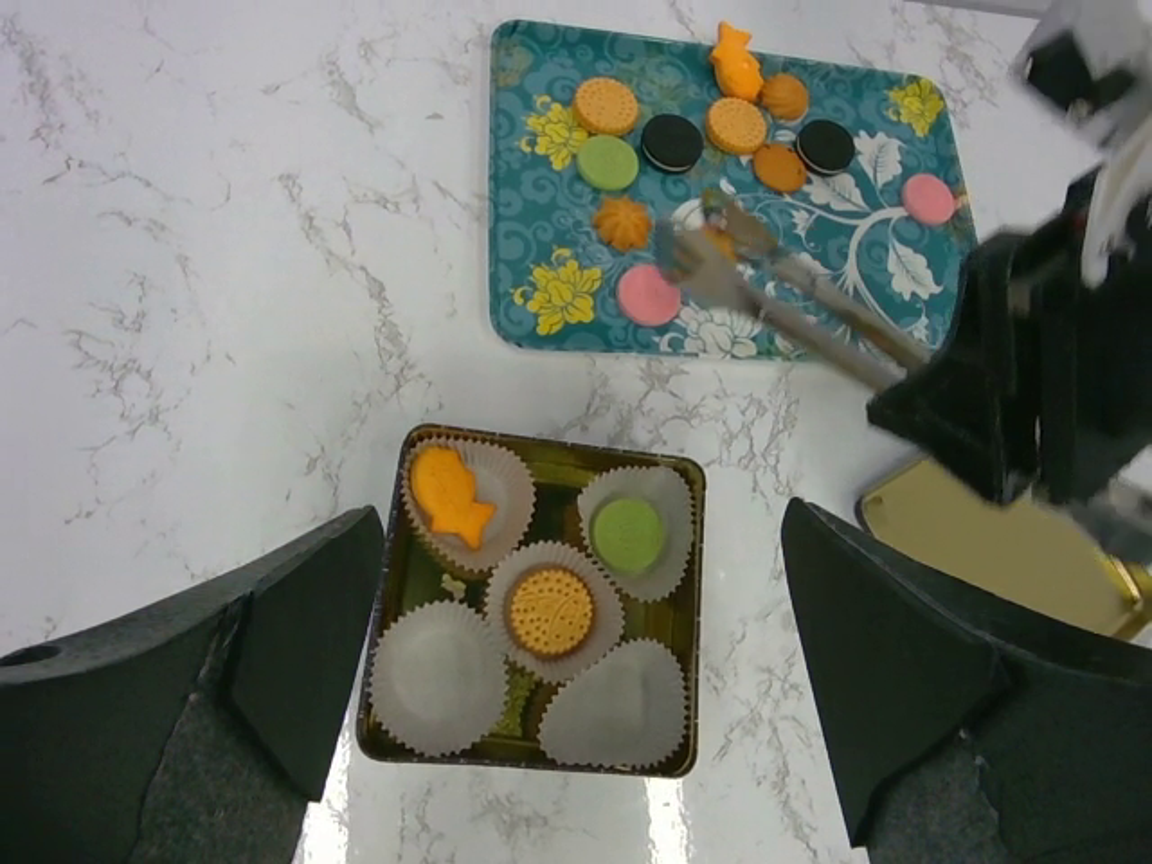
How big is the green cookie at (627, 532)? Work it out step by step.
True size ≈ 4.4 cm
Edge pixels: (627, 499), (627, 573)
Size in pixels = 573 - 499 = 74 px
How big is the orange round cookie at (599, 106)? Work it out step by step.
True size ≈ 4.8 cm
Edge pixels: (573, 106), (638, 106)
Size in pixels = 638 - 573 = 65 px
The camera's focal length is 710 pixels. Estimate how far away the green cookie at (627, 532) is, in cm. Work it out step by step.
Depth = focal length * true size / size in pixels = 710 * 4.4 / 74 = 42.2 cm
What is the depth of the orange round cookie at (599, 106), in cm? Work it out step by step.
Depth = focal length * true size / size in pixels = 710 * 4.8 / 65 = 52.4 cm
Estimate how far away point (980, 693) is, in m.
0.07
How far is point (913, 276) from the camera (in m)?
0.54
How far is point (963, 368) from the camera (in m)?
0.24
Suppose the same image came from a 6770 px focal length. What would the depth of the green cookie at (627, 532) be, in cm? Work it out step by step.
Depth = focal length * true size / size in pixels = 6770 * 4.4 / 74 = 402.5 cm
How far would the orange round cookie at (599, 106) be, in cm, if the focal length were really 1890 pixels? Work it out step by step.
Depth = focal length * true size / size in pixels = 1890 * 4.8 / 65 = 139.6 cm
